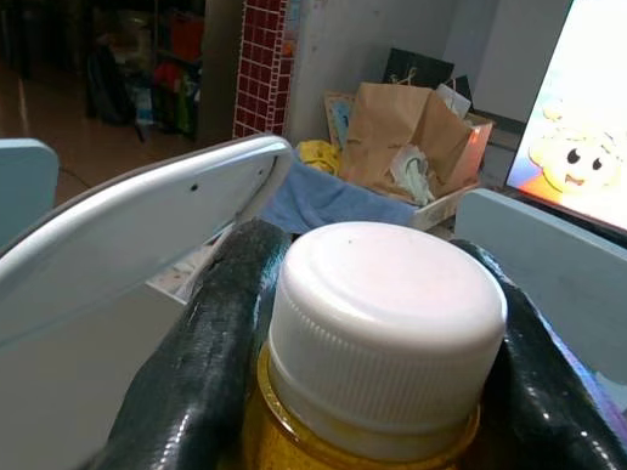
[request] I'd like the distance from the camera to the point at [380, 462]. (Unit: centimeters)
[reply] roughly 6.1 cm
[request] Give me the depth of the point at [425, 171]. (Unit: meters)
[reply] roughly 1.270 m
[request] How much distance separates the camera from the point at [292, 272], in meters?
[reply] roughly 0.063 m
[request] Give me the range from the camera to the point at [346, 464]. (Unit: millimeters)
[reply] roughly 61 mm
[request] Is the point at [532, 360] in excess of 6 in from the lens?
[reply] no
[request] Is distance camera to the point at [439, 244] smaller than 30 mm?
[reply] no
